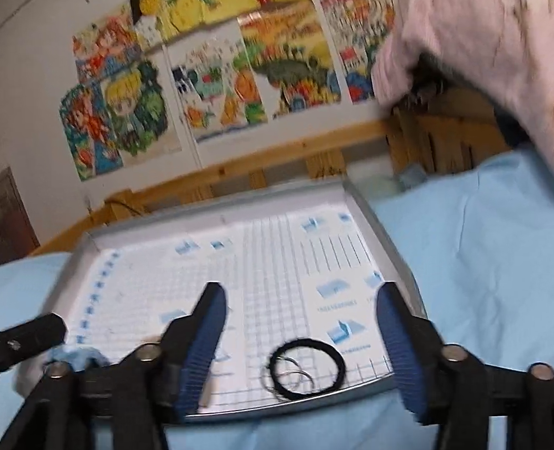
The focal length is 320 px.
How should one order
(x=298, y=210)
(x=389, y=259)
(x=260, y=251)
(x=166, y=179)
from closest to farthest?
(x=389, y=259) → (x=260, y=251) → (x=298, y=210) → (x=166, y=179)

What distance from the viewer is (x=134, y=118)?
1055 mm

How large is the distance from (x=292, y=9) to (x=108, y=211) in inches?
36.97

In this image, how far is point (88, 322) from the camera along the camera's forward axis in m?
0.29

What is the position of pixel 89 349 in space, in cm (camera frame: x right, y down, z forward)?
(-15.2, 10.1, 21.5)

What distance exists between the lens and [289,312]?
10.25 inches

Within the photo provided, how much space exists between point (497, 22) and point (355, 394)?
40.2 cm

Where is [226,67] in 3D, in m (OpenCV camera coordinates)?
(-0.172, -0.513, 0.968)

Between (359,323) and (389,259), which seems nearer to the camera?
(359,323)

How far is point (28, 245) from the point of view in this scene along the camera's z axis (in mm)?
1341

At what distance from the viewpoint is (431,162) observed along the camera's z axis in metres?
0.90

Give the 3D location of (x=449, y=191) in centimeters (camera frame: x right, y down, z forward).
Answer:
(18.6, -3.4, 31.3)

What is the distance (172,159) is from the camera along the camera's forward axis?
3.613ft

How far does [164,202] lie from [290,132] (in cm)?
50.8

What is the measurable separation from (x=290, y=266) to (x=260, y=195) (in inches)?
4.36

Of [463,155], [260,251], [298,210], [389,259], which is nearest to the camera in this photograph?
[389,259]

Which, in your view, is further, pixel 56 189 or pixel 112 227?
pixel 56 189

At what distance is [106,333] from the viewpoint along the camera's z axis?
272 mm

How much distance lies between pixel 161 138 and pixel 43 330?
1058 mm

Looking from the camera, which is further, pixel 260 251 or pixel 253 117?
pixel 253 117

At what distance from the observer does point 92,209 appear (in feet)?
3.98

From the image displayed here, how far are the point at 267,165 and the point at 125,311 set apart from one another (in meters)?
0.80

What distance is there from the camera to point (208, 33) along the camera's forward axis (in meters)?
0.93
